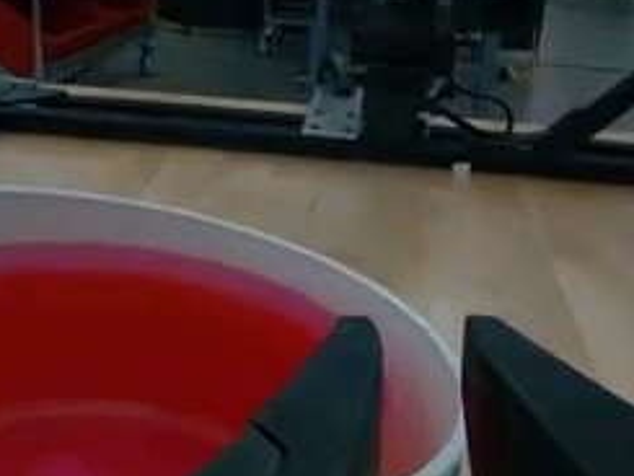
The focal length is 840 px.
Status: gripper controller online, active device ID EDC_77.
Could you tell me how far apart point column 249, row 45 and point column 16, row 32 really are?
Just about 1727 mm.
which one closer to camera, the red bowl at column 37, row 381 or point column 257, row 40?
Should be the red bowl at column 37, row 381.
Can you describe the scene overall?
A round container with a pale rim and a bright red interior sits on a light wooden surface, with two dark gripper fingers at its edge. Behind it are a dark horizontal rail and some mechanical equipment. The background is dim, with more red visible in the upper left corner.
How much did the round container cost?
The photo can't show that, so I can't tell what it cost.
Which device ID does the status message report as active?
EDC_77
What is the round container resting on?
It is resting on a light wooden surface.
